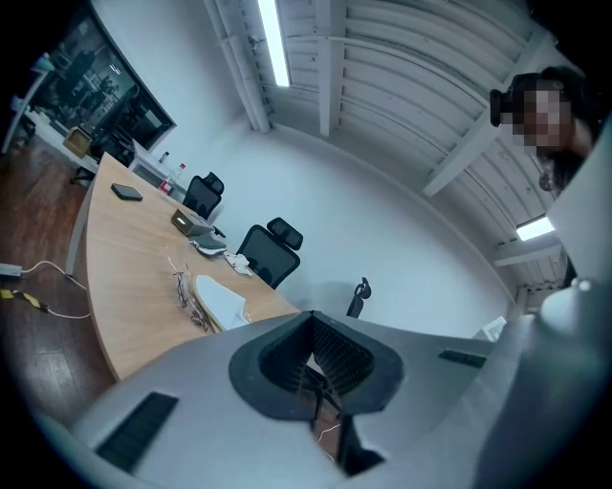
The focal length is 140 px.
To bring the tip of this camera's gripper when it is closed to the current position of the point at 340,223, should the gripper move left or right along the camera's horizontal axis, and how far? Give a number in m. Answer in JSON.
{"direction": "right", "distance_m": 0.396}

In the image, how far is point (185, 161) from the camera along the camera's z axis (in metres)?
1.928

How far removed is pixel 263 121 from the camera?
6.939 ft

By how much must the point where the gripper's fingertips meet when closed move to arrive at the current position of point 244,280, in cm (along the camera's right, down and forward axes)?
(-30.8, 12.4, 52.5)

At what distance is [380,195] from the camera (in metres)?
1.781

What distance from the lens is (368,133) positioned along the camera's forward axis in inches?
69.54

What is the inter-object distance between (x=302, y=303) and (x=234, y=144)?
292.7cm

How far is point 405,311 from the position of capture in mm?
1454

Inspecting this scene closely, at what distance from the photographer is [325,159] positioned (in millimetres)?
1982

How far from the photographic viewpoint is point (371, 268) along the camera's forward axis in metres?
1.606

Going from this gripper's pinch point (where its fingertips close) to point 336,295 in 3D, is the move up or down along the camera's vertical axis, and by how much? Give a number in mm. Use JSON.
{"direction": "down", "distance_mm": 548}

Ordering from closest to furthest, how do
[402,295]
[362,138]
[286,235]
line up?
[286,235]
[402,295]
[362,138]

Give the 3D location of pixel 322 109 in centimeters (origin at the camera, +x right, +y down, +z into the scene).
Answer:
(19.9, -184.4, 156.3)

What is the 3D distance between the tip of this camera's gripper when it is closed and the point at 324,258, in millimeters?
1582

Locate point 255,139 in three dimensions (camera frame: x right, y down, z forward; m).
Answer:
(-0.957, -1.886, 2.227)

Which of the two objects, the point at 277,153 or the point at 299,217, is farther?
the point at 277,153

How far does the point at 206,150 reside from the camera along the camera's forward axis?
83.09 inches

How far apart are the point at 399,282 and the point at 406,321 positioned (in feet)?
1.659

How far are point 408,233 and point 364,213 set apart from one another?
640 mm

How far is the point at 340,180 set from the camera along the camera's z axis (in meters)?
1.874

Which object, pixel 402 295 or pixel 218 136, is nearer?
pixel 402 295

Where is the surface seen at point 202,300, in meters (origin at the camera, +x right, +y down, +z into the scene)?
(-0.238, 0.130, 0.269)

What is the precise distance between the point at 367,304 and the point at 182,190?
2.735 metres

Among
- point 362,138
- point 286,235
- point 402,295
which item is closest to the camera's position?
point 286,235

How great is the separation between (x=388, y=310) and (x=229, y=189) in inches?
108.84

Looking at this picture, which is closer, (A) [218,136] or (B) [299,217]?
(B) [299,217]

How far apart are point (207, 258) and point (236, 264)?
6.76 inches
